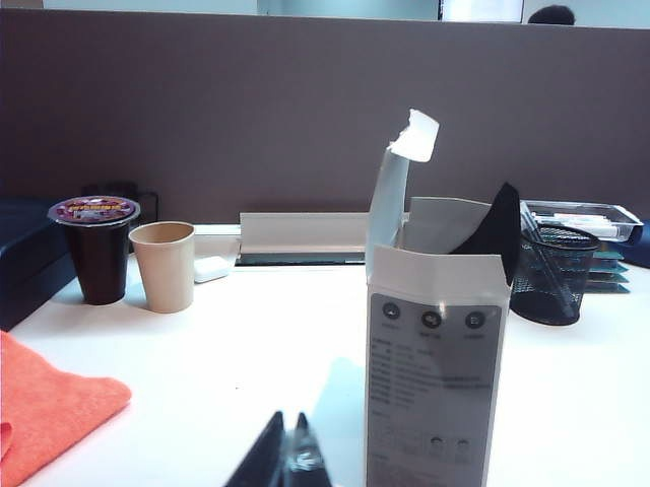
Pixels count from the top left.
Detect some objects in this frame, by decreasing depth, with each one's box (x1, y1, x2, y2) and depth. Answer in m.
1. black mug: [81, 181, 159, 226], 0.747 m
2. clear plastic box: [526, 200, 643, 241], 0.687 m
3. small white case: [194, 256, 232, 283], 0.642 m
4. black box: [0, 198, 75, 331], 0.549 m
5. black mesh pen holder: [510, 225, 600, 326], 0.544 m
6. brown paper cup: [129, 221, 194, 314], 0.515 m
7. dark sealed drink cup: [48, 196, 140, 305], 0.510 m
8. red cloth: [0, 332, 131, 487], 0.379 m
9. white cardboard box: [365, 111, 510, 487], 0.255 m

